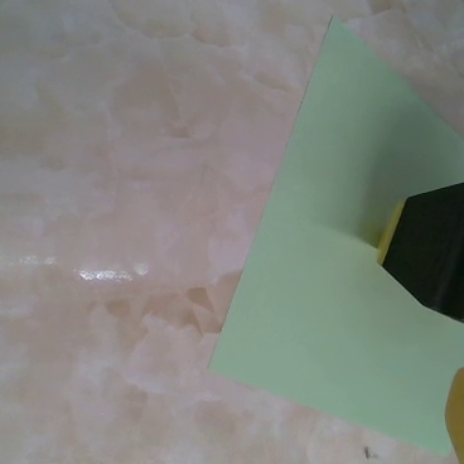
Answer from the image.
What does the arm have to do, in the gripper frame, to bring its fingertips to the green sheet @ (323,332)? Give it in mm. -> right by 61 mm, then down by 95 mm, then forward by 129 mm
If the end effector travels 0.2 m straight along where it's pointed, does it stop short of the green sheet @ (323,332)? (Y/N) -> N
